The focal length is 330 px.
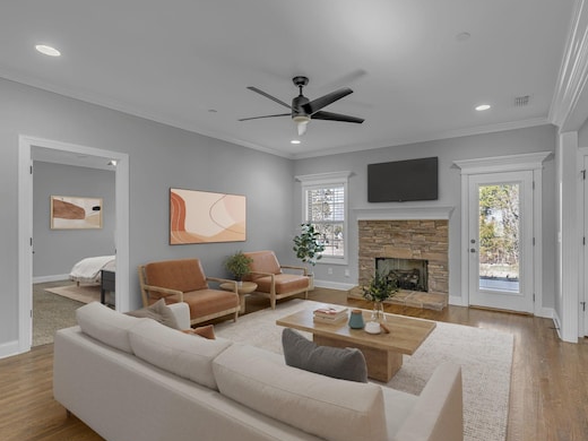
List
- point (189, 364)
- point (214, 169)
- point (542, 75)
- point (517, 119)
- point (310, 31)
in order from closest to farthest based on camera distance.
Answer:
point (189, 364) < point (310, 31) < point (542, 75) < point (517, 119) < point (214, 169)

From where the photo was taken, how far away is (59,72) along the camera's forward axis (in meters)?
3.48

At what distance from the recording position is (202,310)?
13.0 feet

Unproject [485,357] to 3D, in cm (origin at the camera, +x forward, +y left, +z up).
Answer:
(308, -185, -132)

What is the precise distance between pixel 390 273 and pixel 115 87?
191 inches

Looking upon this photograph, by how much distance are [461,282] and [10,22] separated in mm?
5818

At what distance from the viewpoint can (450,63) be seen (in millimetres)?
3018

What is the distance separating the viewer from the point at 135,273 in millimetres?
4453

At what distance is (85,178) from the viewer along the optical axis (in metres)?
8.16

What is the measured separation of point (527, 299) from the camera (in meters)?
4.52

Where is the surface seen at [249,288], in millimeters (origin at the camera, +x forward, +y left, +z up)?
(4755, 613, -968)

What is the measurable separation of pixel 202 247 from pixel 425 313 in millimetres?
3475

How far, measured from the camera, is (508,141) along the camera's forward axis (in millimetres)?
4680

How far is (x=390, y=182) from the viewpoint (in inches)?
226

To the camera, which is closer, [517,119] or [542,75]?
[542,75]

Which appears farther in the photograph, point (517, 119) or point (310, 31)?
point (517, 119)

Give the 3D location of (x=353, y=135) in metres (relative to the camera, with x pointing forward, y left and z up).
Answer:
(5.52, -1.00, 1.41)

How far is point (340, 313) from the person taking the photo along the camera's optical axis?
3093mm

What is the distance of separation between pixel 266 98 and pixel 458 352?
346cm

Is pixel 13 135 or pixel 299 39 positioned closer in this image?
pixel 299 39

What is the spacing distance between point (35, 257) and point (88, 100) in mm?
5063

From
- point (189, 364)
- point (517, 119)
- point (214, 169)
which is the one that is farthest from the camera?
point (214, 169)

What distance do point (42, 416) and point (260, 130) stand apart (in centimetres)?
420
